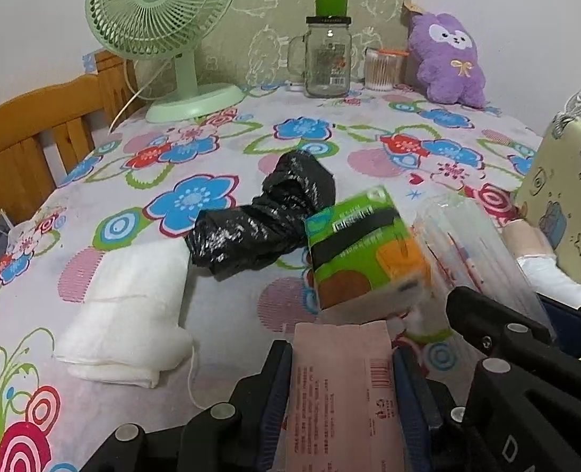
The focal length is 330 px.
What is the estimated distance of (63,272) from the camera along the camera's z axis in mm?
209

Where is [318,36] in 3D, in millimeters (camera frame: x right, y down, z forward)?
(32, -313, 441)

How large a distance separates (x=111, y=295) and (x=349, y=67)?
0.480 m

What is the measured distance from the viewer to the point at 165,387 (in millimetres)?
138

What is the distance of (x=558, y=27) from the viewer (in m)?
0.472

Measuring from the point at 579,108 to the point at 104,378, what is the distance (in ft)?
2.920

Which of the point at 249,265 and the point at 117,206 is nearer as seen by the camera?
the point at 249,265

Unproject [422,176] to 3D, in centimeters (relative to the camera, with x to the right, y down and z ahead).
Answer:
(11.9, -5.6, 27.8)

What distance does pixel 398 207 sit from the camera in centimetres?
23.9

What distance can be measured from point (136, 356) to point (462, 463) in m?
0.132

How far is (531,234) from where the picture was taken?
0.177 m

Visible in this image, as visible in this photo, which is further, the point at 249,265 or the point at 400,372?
the point at 249,265

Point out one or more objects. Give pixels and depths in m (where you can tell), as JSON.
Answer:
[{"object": "glass jar", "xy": [329, 55]}, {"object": "green tissue pack", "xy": [363, 252], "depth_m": 0.147}]

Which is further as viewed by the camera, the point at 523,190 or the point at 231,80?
the point at 231,80

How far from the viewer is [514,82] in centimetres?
58.8

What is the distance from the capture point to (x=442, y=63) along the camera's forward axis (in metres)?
0.469

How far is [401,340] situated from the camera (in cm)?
14.9

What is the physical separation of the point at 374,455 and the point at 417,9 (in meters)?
0.697
